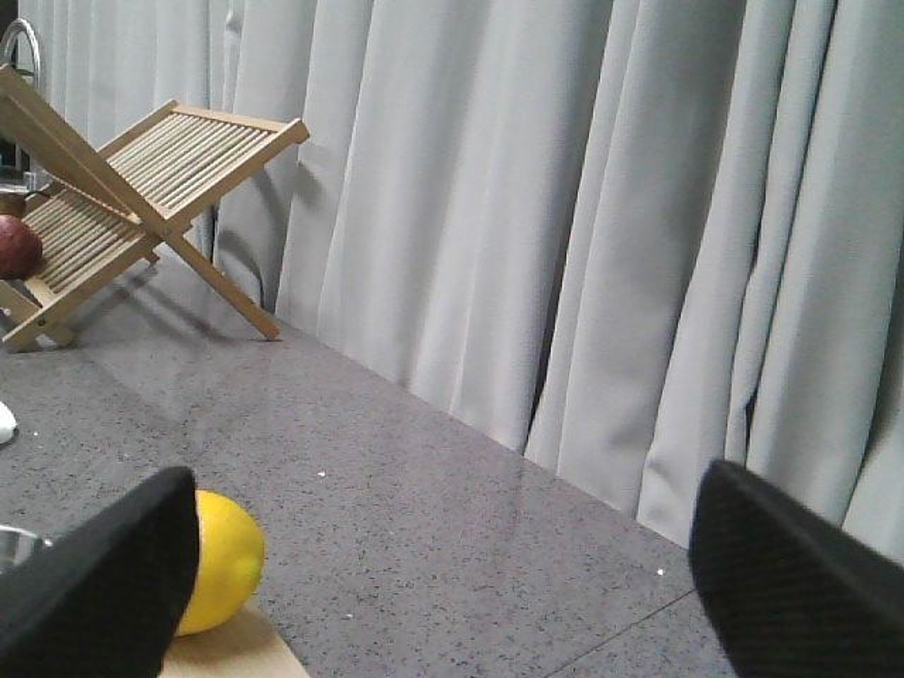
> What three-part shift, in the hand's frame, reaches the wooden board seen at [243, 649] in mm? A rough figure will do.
left: 100; down: 190; forward: 159
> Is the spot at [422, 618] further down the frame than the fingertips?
yes
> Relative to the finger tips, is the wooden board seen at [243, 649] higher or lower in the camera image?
lower
